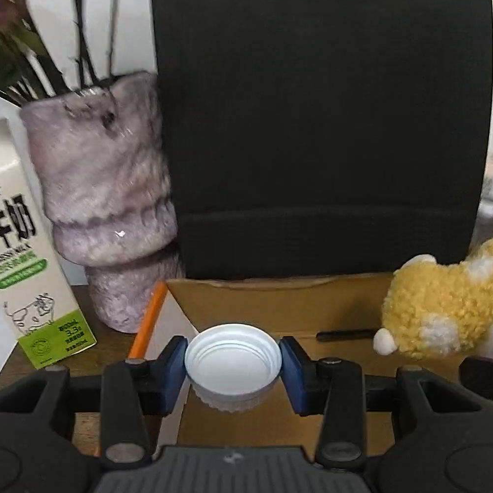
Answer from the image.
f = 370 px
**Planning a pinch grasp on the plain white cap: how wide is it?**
0.035 meters

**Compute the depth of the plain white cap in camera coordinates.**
0.133 meters

